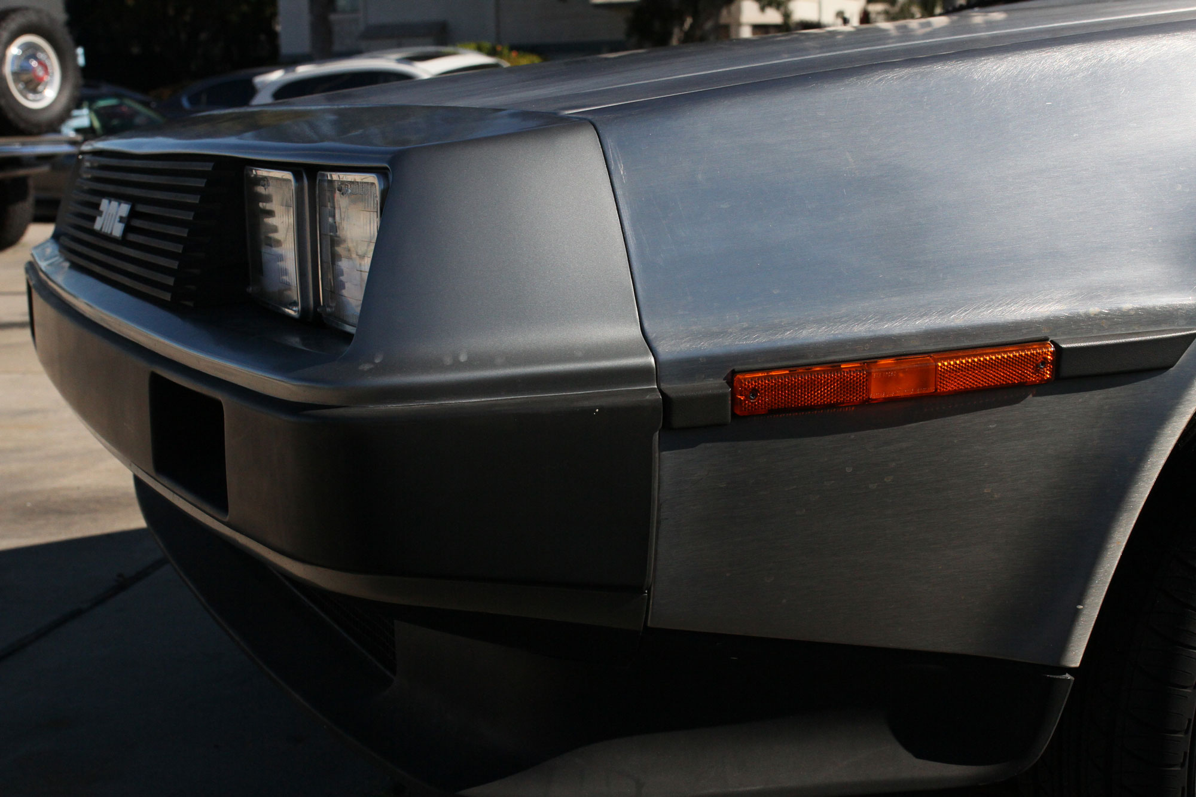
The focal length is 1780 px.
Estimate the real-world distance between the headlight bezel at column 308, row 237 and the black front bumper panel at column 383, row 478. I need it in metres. 0.34 meters
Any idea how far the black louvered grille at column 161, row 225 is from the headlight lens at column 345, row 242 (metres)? 0.40 meters
